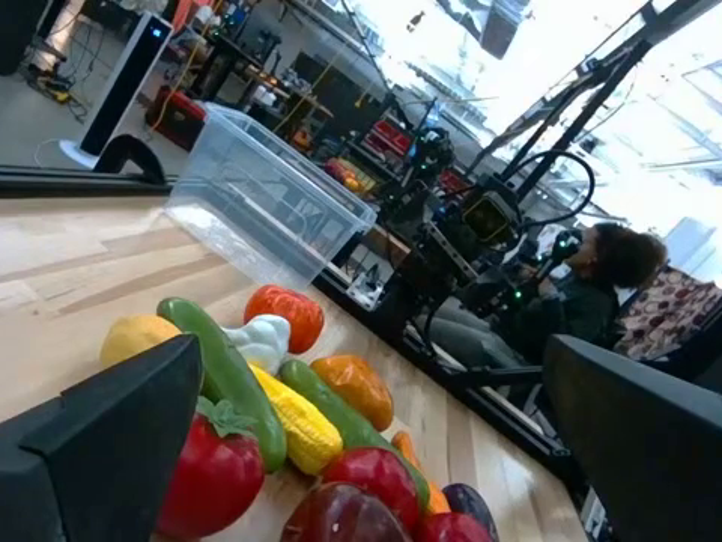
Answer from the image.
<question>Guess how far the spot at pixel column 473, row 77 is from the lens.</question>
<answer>4957 mm</answer>
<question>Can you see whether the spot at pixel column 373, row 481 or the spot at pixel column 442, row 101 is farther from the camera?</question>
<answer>the spot at pixel column 442, row 101</answer>
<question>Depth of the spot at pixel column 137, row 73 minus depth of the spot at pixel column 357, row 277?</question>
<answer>1871 mm</answer>
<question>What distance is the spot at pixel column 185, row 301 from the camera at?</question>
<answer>360 mm</answer>
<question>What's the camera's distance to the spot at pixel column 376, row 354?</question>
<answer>705 mm</answer>
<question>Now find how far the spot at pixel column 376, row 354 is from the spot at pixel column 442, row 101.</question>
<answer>4781 mm</answer>
